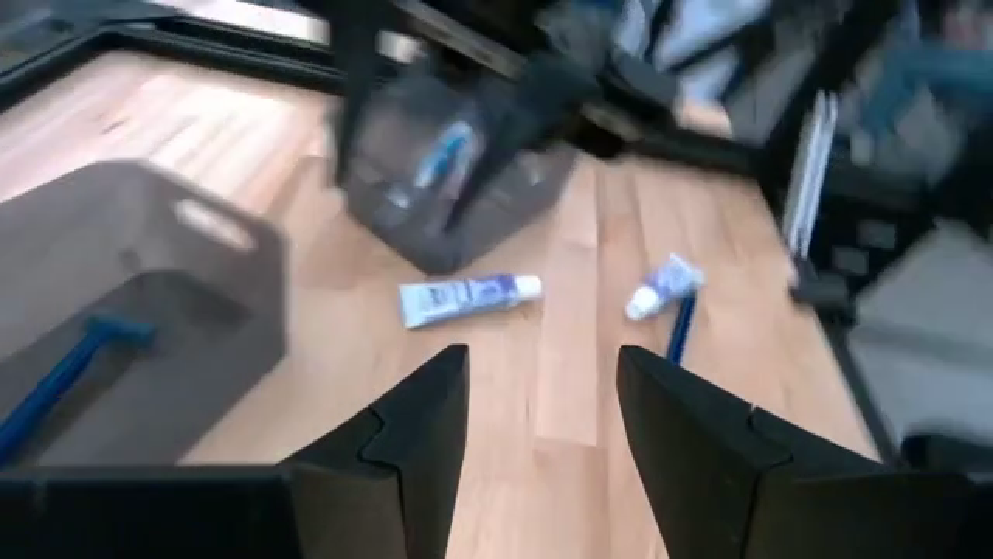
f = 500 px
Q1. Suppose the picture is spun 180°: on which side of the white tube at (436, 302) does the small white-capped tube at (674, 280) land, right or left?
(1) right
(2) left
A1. 2

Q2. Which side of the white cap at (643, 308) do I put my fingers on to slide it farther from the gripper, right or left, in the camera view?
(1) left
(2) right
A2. 1

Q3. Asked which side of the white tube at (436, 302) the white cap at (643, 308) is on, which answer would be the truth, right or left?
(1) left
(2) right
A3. 2

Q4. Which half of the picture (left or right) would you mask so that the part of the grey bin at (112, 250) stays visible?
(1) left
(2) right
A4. 2

